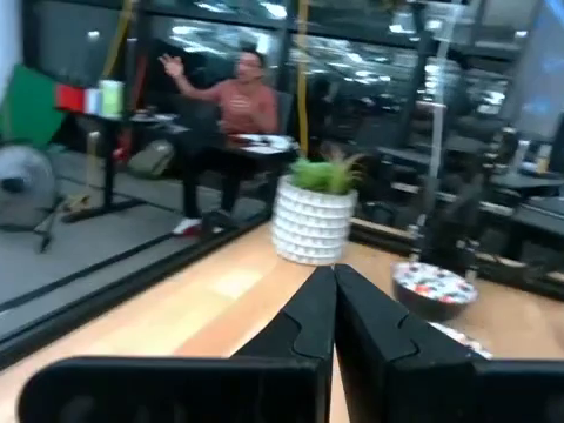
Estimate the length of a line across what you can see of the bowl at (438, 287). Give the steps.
True size ≈ 11.2 cm
Edge pixels: (393, 273), (465, 308)
Size in the image = √((465 - 393)² + (308 - 273)²) = 80 px
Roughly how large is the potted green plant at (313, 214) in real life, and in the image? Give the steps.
True size ≈ 17.3 cm
Edge pixels: (305, 263), (322, 162)
Size in the image = √((322 - 305)² + (263 - 162)²) = 102 px
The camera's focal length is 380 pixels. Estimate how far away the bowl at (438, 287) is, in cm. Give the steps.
Distance = focal length × true size / size in the image = 380 × 11.2 / 80 = 53.2 cm
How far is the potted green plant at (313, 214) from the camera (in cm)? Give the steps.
Distance = focal length × true size / size in the image = 380 × 17.3 / 102 = 64.5 cm
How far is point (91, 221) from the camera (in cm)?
266.6
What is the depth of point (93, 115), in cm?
220.8
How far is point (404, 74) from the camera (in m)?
3.200
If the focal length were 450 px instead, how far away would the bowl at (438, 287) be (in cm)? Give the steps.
Distance = focal length × true size / size in the image = 450 × 11.2 / 80 = 63.0 cm
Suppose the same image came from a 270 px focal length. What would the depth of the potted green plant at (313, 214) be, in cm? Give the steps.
Distance = focal length × true size / size in the image = 270 × 17.3 / 102 = 45.8 cm
